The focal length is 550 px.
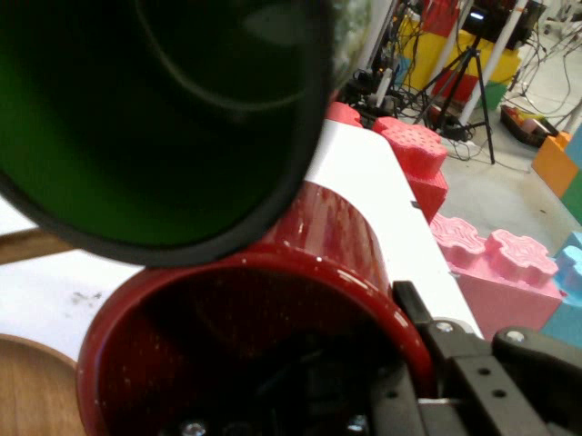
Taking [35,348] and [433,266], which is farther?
[433,266]

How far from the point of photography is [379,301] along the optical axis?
124 mm

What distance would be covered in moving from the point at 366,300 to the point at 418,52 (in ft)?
9.53

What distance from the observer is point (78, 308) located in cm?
35.2

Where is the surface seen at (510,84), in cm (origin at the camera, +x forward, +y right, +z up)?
(331.3, 130.7, 79.3)

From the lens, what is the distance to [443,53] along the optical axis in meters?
2.79

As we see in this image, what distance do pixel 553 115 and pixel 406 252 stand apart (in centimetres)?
336.3

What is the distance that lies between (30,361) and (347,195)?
36.7 cm

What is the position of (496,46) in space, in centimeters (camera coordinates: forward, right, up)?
(245.7, 90.4, 75.7)

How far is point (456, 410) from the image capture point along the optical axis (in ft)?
0.34

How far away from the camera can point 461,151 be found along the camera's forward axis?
254.9 centimetres

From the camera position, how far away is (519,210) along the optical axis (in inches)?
86.36

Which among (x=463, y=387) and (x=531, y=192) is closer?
(x=463, y=387)

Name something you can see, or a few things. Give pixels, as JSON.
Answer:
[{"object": "red mug", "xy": [328, 236]}]

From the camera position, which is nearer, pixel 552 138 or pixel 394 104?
pixel 394 104

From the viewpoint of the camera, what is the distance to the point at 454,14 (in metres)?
2.71

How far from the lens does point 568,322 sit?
1088 mm

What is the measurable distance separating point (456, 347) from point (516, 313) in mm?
1035
